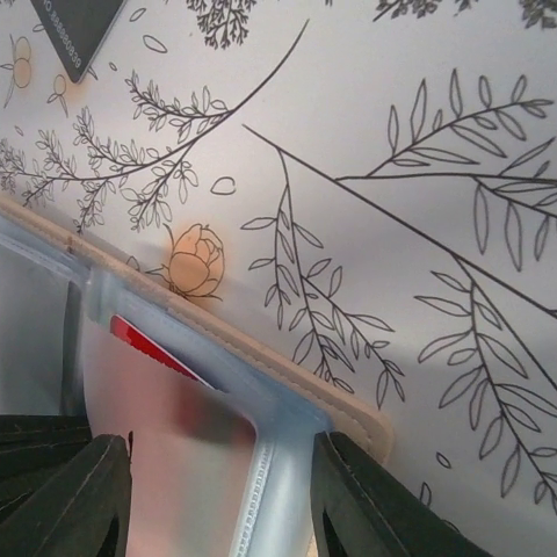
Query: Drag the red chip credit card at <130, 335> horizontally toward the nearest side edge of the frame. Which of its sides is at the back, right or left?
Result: Right.
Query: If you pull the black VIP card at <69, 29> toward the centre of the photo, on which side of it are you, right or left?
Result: Right.
